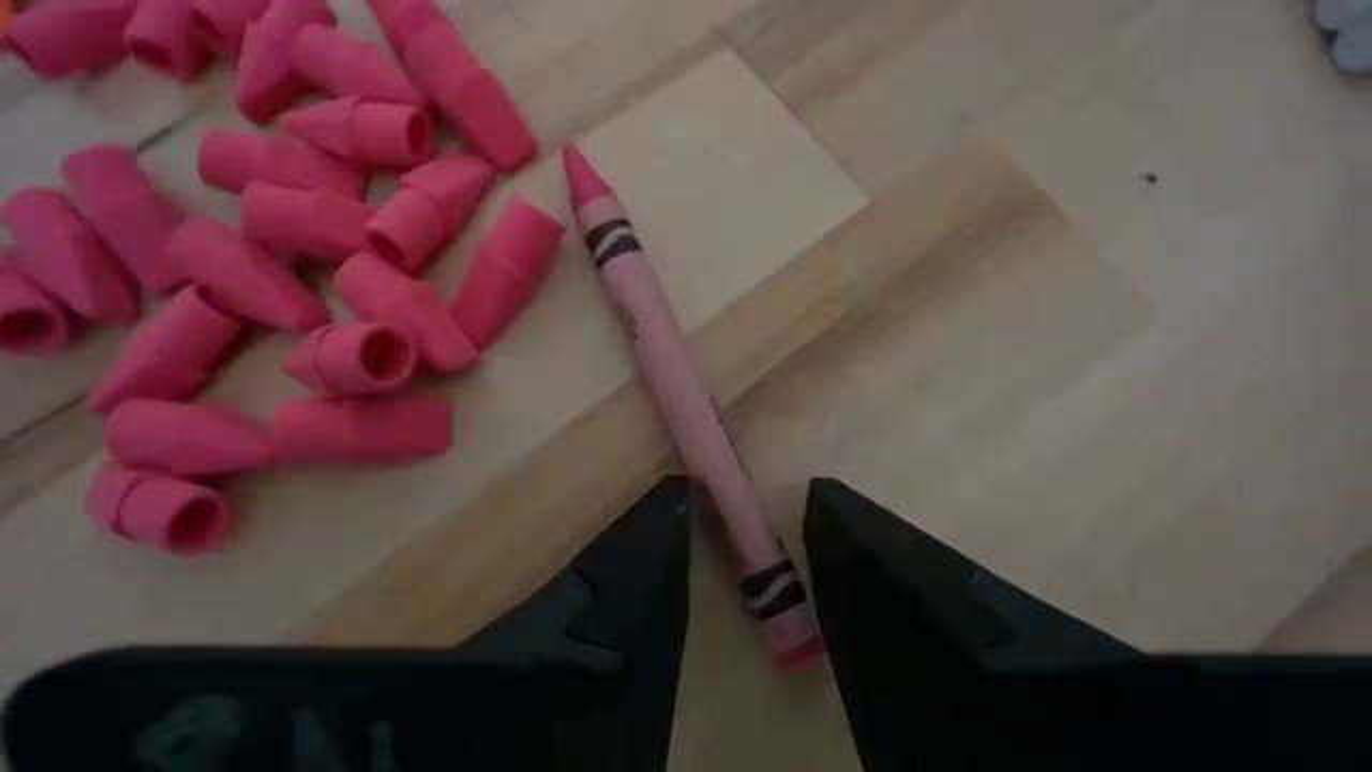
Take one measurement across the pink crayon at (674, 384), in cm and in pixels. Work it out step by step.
True size ≈ 9.2 cm
Edge pixels: (563, 150), (805, 660)
Size in the image = sqrt((805 - 563)^2 + (660 - 150)^2) = 565 px
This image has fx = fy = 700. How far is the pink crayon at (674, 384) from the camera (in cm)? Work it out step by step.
Depth = focal length * true size / size in the image = 700 * 9.2 / 565 = 11.4 cm
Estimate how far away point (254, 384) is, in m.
0.11
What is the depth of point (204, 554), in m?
0.11
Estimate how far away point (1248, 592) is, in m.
0.11
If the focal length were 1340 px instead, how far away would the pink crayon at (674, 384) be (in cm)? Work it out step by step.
Depth = focal length * true size / size in the image = 1340 * 9.2 / 565 = 21.8 cm
